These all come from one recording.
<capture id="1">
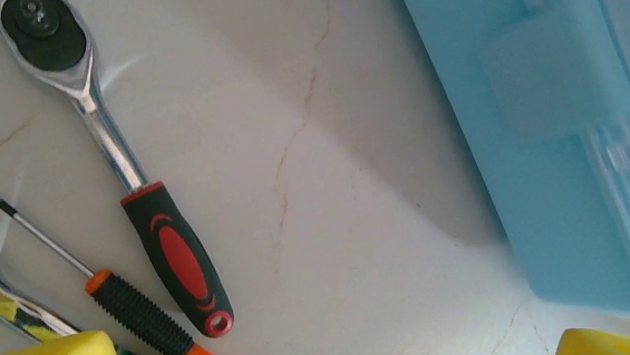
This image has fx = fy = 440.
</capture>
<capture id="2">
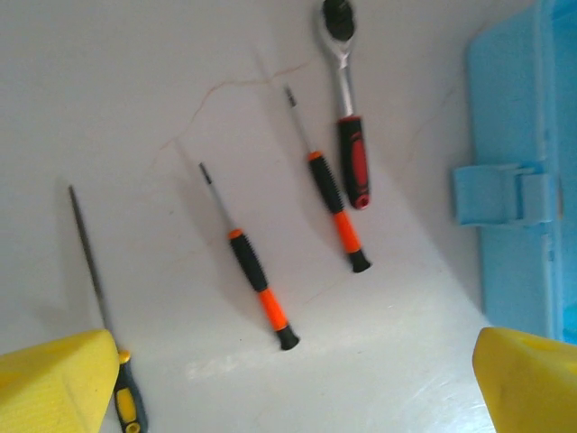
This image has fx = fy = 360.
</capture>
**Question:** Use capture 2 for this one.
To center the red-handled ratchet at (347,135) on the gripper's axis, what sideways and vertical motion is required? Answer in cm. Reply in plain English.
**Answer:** Roughly 4 cm right and 2 cm up.

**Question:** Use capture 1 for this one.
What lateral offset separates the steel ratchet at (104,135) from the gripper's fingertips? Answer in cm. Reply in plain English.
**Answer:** 9 cm left, roughly.

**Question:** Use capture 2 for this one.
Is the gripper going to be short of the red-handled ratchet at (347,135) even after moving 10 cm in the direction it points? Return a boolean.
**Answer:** true

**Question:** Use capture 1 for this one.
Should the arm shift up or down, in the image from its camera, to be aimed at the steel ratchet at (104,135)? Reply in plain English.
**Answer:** In the picture, up.

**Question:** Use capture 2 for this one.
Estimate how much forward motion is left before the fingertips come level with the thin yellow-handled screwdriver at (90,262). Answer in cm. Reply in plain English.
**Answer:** 12 cm in the pointing direction.

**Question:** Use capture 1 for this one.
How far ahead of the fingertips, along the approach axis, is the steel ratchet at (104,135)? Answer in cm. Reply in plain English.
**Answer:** Something like 9 cm.

